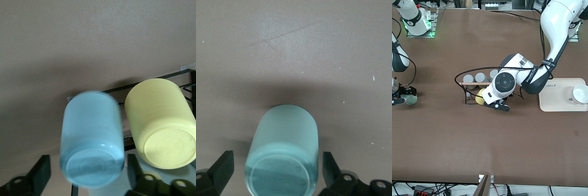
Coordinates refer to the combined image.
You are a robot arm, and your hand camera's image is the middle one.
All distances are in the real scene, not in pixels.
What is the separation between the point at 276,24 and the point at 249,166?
14.0 centimetres

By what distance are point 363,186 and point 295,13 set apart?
166 mm

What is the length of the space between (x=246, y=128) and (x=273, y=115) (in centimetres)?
5.3

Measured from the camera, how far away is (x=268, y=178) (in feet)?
0.37

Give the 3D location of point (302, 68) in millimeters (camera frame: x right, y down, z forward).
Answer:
(9, -33, 177)

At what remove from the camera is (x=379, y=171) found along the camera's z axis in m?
0.20

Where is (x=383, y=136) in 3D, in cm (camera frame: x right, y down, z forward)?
(10.8, 4.6, 19.0)

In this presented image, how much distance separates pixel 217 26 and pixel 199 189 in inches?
6.16

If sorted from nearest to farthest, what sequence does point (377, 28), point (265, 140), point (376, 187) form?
point (376, 187) → point (265, 140) → point (377, 28)

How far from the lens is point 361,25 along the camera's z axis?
0.547ft

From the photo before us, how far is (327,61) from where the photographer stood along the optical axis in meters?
0.17

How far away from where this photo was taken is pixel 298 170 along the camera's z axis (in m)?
0.11

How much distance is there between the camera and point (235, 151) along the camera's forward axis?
19.9 centimetres

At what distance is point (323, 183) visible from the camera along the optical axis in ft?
0.67

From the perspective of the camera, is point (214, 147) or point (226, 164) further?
point (214, 147)

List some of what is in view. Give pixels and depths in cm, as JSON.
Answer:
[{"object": "sage-green cup", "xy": [283, 152], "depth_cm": 10.9}]

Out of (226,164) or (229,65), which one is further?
(229,65)

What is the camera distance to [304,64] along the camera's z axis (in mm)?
176
